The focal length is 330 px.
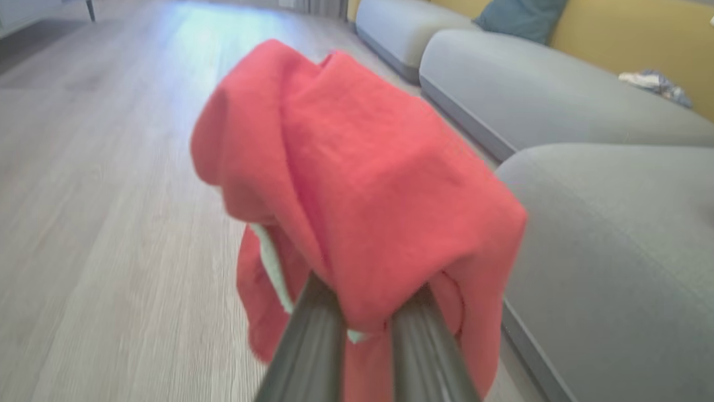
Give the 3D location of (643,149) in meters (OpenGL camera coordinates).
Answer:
(0.524, 0.092, -0.547)

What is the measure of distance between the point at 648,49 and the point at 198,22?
2551 millimetres

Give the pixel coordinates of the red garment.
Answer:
(364, 187)

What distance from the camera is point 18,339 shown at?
528 millimetres

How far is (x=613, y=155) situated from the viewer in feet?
1.665

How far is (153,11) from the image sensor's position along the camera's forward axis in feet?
7.415

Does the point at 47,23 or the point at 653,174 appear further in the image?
the point at 47,23

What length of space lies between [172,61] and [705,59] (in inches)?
84.59

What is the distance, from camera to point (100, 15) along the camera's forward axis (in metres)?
2.011

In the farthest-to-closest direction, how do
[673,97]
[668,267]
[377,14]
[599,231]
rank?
[377,14] > [673,97] > [599,231] > [668,267]

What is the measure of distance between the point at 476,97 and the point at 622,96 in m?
0.484

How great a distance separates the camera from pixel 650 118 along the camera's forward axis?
78.7 cm

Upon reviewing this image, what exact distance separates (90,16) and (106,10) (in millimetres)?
342

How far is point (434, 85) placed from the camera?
5.073 ft

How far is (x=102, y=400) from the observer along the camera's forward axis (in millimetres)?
486

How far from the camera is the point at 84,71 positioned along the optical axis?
133.3 cm

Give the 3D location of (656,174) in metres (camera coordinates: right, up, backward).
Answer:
(0.459, 0.040, -0.459)

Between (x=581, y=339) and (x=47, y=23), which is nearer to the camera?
(x=581, y=339)
